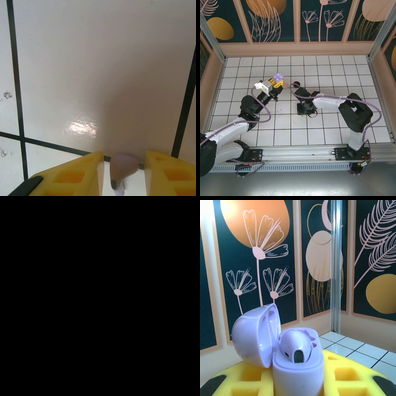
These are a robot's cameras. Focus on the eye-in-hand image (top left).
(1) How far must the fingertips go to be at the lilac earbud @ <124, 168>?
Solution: 0.5 centimeters
